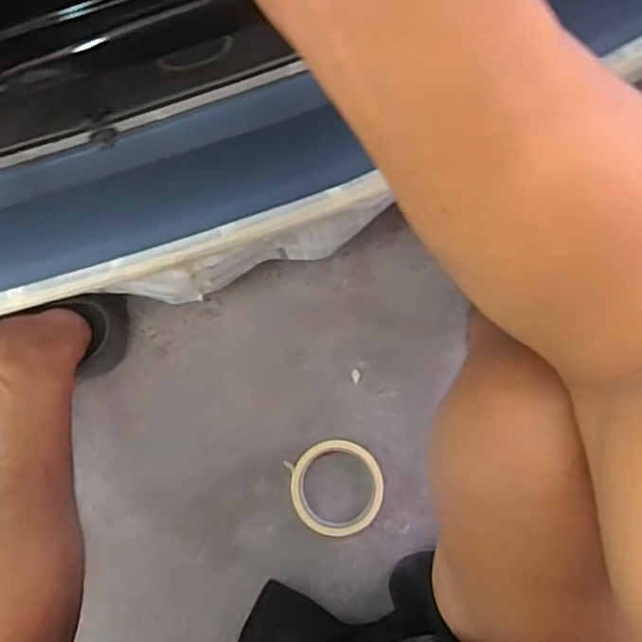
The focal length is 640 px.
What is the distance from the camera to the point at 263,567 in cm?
68.3

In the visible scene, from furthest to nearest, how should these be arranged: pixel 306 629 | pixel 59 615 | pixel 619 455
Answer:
1. pixel 306 629
2. pixel 59 615
3. pixel 619 455

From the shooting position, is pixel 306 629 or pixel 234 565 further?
pixel 234 565

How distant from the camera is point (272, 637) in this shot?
572 millimetres

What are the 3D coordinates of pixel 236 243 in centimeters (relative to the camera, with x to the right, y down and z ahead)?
(-7.2, -6.6, 54.1)

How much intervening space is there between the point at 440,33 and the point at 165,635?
686mm

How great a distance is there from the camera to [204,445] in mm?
718

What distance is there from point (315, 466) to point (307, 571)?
0.110 meters

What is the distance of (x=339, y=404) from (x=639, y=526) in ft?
1.603

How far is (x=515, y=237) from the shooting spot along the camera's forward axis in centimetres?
20.2

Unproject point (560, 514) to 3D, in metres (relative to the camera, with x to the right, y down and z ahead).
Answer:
(0.109, 0.089, 0.291)

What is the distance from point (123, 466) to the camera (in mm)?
718

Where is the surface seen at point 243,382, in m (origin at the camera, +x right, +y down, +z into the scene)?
(-0.087, 0.069, 0.719)

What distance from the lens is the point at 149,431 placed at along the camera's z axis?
2.368 feet

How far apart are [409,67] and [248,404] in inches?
22.84

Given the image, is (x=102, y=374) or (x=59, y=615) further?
(x=102, y=374)

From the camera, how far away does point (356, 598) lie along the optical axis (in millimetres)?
669

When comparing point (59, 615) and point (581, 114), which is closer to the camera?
point (581, 114)

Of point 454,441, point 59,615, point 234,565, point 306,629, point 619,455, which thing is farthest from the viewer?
point 234,565

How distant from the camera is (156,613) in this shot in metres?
0.685

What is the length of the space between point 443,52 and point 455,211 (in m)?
0.055

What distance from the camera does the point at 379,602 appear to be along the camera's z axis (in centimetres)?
66.9

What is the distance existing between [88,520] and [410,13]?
683 mm
